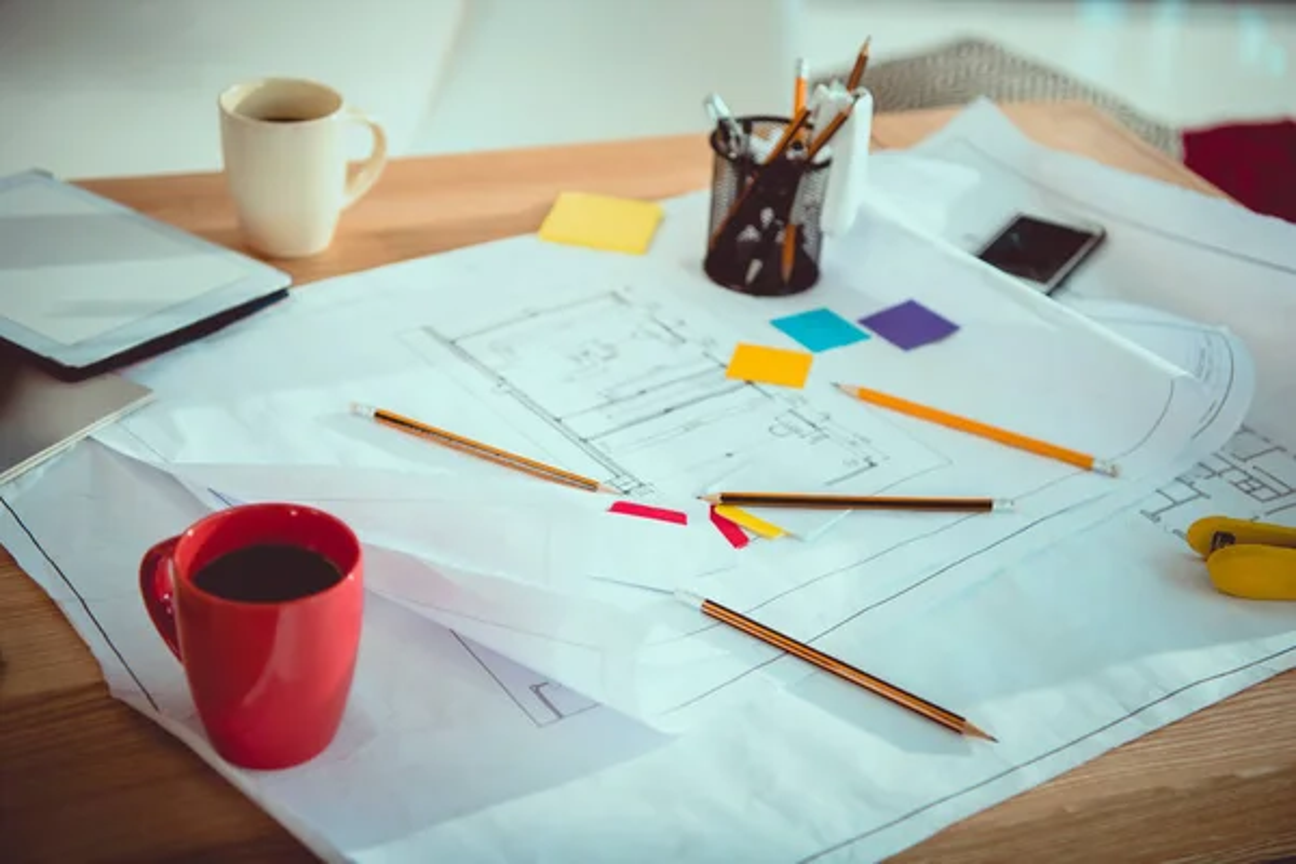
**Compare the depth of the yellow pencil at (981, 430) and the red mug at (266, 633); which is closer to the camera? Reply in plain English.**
The red mug is nearer the lens.

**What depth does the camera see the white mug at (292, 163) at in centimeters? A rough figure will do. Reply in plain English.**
The camera is 121 cm from the white mug at (292, 163).

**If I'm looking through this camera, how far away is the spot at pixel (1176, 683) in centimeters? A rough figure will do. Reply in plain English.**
Looks like 98 cm.

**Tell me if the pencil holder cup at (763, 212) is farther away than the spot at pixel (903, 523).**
yes

